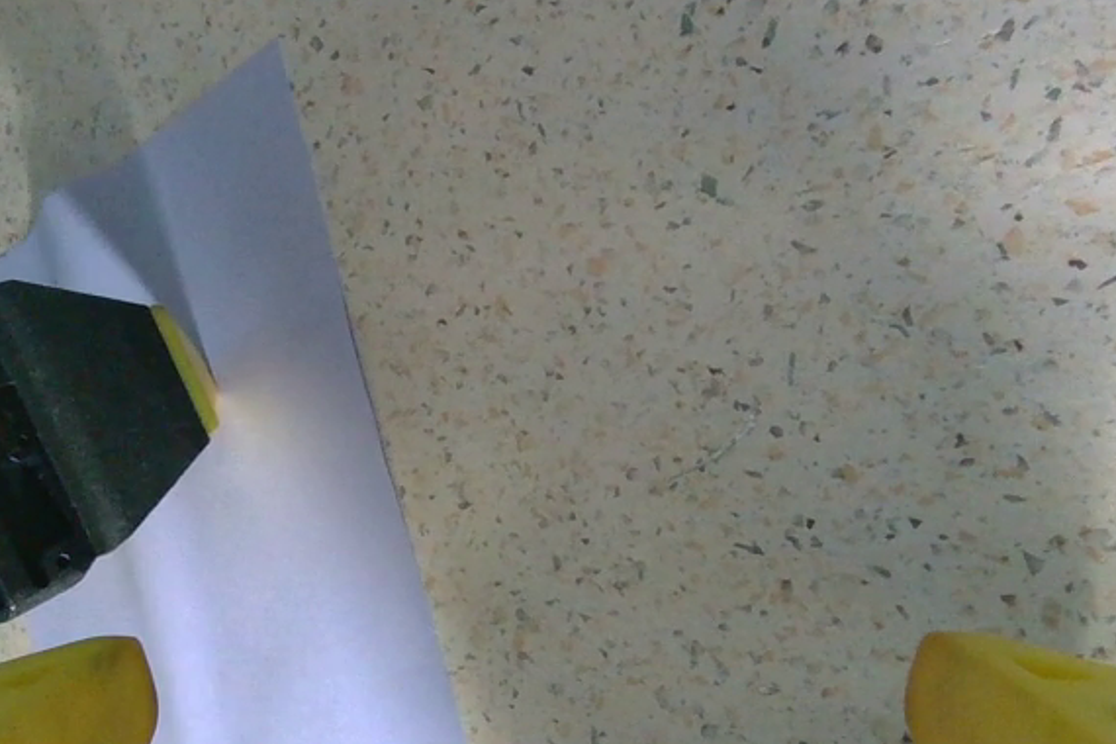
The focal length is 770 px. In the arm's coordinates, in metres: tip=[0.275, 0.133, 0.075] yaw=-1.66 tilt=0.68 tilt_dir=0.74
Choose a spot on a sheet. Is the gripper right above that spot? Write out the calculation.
Sheet: pixel (288, 578)
Where the gripper would land: (700, 560)
Gap right in the picture ~ -0.116 m
Gap up in the picture ~ -0.019 m
Picture right, in the arm's axes = (cos(yaw), sin(yaw)) = (cos(-1.66), sin(-1.66)) = (-0.089, -0.996)
Picture up, in the arm's axes = (-sin(yaw), cos(yaw)) = (0.996, -0.089)
Move = gap right * picture right + gap up * picture up = -0.116 * (-0.089, -0.996) + (-0.019) * (0.996, -0.089) = (-0.009, 0.117) m
New position = tip + move = (0.275, 0.133) + (-0.009, 0.117) = (0.266, 0.250) m
Length of the move = sqrt((-0.009)**2 + 0.117**2) = 0.117 m
Lined up (within 0.02 m)? 0.117 >= 0.02, so no
